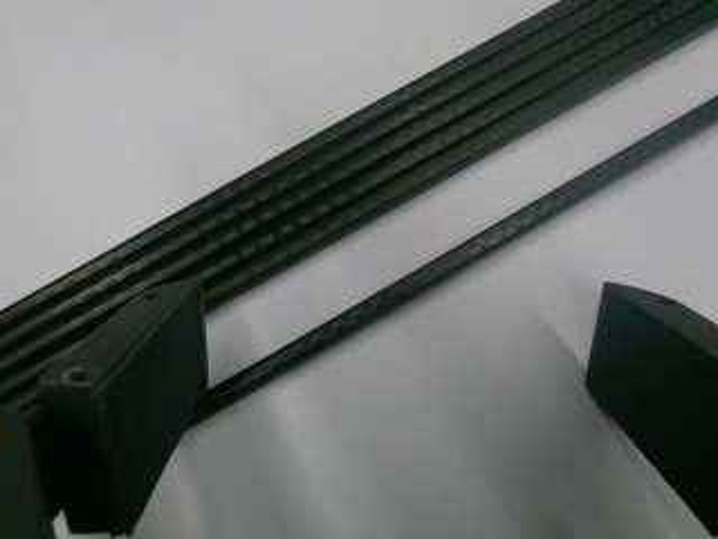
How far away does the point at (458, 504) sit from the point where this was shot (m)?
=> about 0.095 meters
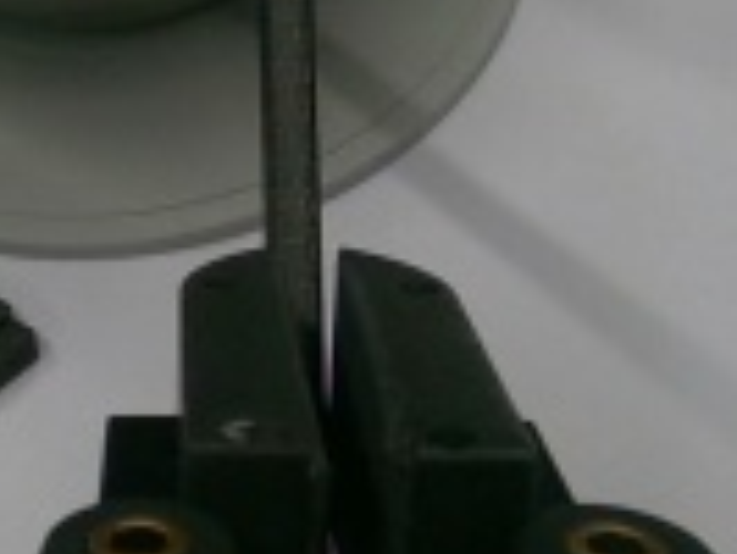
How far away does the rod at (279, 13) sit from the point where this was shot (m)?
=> about 0.105 meters
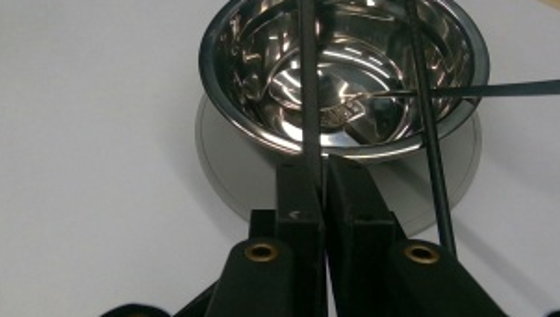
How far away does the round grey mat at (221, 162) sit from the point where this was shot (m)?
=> about 0.218 meters
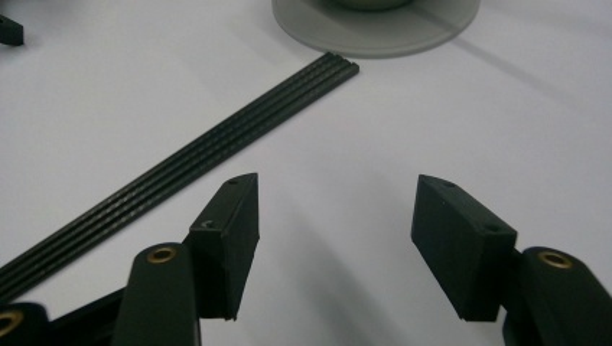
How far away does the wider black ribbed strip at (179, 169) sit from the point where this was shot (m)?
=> about 0.175 meters
